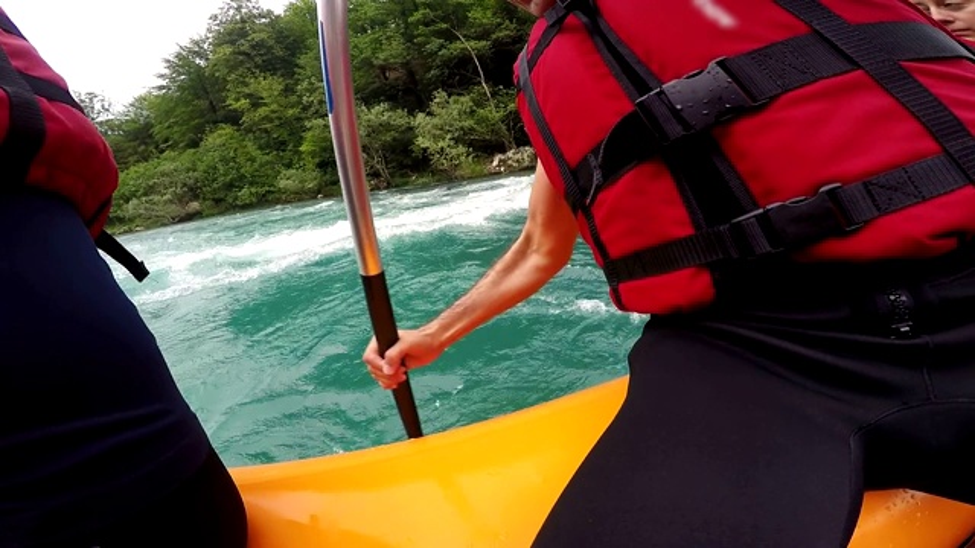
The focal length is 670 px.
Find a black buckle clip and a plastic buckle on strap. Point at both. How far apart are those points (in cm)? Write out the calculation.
Black buckle clip: at (696, 101), depth ≈ 54.2 cm
Plastic buckle on strap: at (794, 224), depth ≈ 52.6 cm
Difference in the image plane ≈ 12.3 cm
Depth difference = 54.2 − 52.6 = 1.6 cm
Straight-line distance = √(difference in the image plane² + depth difference²) = √(12.3² + 1.6²) = 12.4 cm
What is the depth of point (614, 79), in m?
0.600
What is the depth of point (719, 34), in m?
0.564
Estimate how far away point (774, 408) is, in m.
0.555
